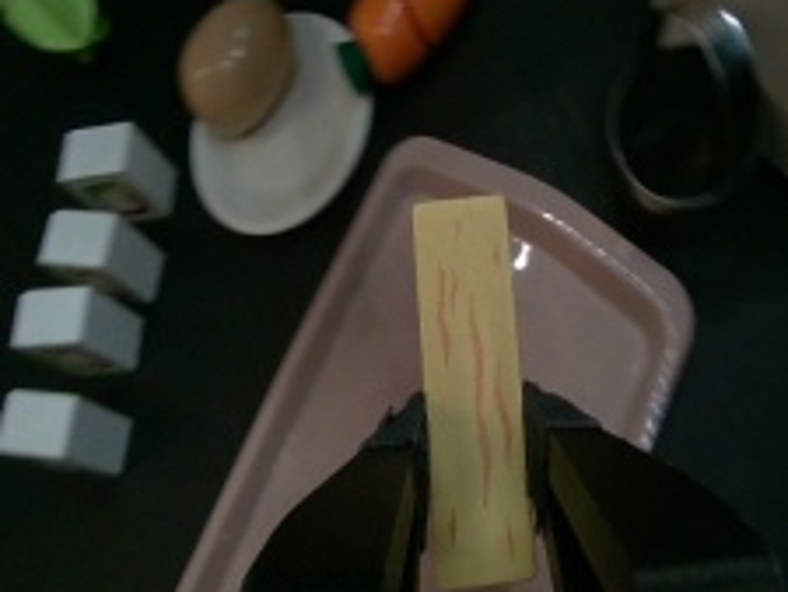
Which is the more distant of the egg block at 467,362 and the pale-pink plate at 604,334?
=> the pale-pink plate
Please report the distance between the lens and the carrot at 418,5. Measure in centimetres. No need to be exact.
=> 26 cm
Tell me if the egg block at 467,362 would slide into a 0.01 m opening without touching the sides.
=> no
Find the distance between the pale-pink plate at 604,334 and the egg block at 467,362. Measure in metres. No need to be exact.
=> 0.12 m
